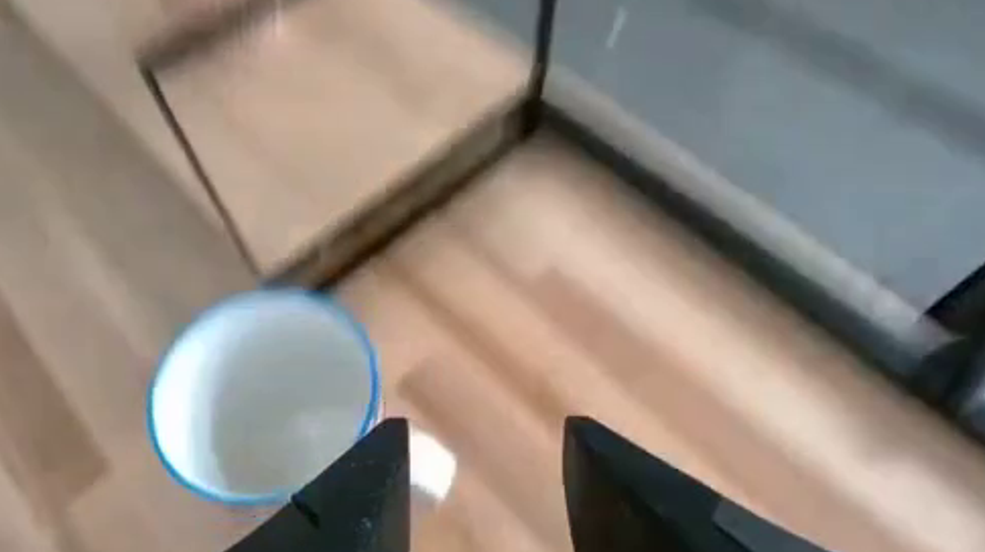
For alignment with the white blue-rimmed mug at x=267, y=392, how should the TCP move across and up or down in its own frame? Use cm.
Shift 7.9 centimeters to the left and 6.3 centimeters down.
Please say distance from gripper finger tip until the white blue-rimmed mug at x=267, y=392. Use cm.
My estimate: 18.2 centimeters.
